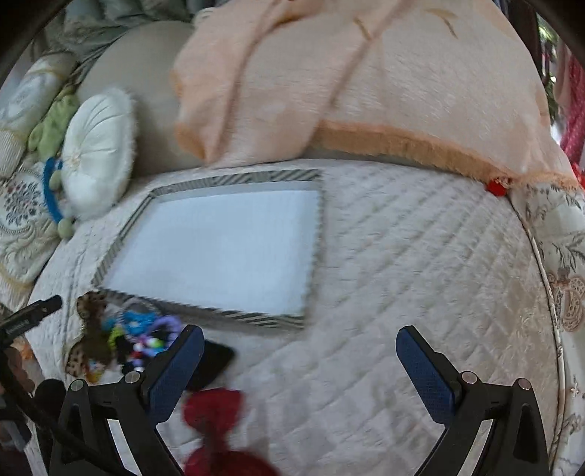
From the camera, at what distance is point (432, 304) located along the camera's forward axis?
0.648 feet

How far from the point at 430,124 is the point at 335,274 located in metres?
0.308

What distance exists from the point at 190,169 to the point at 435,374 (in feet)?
2.036

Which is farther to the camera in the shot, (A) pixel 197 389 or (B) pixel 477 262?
(B) pixel 477 262

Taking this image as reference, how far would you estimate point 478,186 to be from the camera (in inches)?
13.11

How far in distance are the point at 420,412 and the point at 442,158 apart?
401 mm

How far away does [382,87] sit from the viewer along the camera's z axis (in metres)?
0.292

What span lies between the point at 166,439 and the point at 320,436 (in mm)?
148

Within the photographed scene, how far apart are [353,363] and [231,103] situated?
1.515 feet

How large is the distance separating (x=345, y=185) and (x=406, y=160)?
0.142 metres

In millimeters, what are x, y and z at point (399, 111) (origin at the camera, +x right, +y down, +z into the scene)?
(172, -213, 309)

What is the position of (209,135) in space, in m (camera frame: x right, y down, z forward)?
(-0.172, -0.219, 0.429)

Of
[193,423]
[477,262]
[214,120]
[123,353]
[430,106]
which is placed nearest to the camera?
[193,423]

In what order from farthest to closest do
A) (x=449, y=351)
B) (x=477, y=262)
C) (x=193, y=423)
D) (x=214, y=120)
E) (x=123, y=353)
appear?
(x=214, y=120) → (x=477, y=262) → (x=123, y=353) → (x=449, y=351) → (x=193, y=423)

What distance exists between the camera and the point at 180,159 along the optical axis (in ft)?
1.782

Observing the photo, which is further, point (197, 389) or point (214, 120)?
point (214, 120)

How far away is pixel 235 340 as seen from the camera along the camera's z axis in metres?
0.204

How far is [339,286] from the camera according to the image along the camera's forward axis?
0.758 ft

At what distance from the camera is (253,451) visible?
0.410ft

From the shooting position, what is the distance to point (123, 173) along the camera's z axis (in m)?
0.434

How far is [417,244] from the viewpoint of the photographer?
25.3cm

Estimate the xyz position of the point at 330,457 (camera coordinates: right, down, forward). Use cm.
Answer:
(2.9, 16.9, 11.6)
